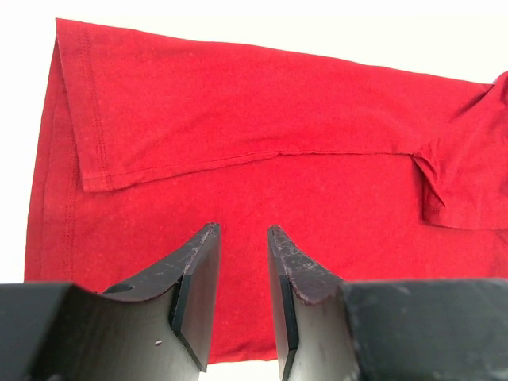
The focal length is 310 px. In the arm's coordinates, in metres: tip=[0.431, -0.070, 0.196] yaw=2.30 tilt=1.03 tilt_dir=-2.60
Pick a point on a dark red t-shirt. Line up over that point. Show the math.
Dark red t-shirt: pixel (170, 136)
Spot straight below the gripper: (200, 230)
Gap right in the picture ≈ -0.032 m
Gap up in the picture ≈ 0.093 m
Picture right, in the arm's axes = (cos(yaw), sin(yaw)) = (cos(2.30), sin(2.30)) = (-0.666, 0.746)
Picture up, in the arm's axes = (-sin(yaw), cos(yaw)) = (-0.746, -0.666)
Move = gap right × picture right + gap up × picture up = -0.032 × (-0.666, 0.746) + 0.093 × (-0.746, -0.666) = (-0.048, -0.086) m
Target = tip + move = (0.431, -0.070) + (-0.048, -0.086) = (0.383, -0.156) m
Length of the move = √((-0.048)² + (-0.086)²) = 0.098 m
Already lined up (within 0.02 m)? 0.098 ≥ 0.02, so no
